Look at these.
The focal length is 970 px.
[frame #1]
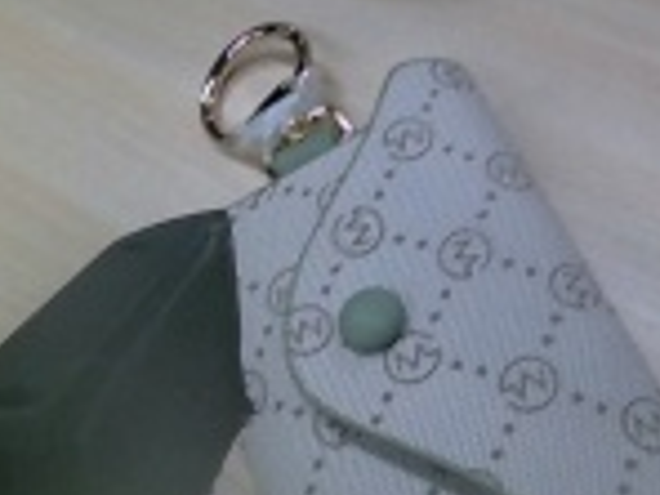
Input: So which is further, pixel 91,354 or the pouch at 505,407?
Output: pouch at 505,407
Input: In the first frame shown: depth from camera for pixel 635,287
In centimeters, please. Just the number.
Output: 16.6
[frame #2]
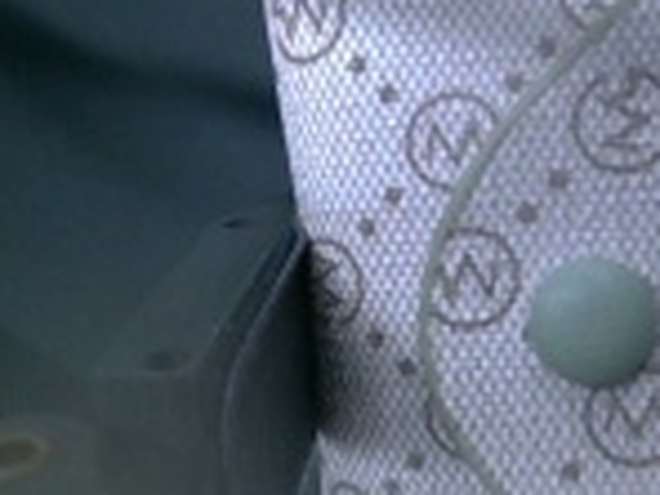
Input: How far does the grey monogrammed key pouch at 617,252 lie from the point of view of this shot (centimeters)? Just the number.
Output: 7.2
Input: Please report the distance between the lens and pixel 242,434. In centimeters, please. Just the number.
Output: 7.3
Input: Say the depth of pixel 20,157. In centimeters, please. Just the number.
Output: 24.3
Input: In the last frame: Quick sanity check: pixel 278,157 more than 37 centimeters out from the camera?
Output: Nope
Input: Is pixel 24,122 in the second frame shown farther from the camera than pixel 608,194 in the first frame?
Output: Yep
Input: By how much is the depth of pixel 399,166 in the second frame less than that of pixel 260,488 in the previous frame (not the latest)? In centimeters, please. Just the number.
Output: 8.2
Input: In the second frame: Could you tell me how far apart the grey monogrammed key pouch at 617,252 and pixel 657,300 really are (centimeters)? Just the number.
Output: 0.5
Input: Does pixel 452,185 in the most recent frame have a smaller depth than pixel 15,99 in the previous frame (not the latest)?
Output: Yep
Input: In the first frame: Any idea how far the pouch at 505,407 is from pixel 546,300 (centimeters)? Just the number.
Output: 1.8
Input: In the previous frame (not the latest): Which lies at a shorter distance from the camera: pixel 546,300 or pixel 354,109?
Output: pixel 546,300
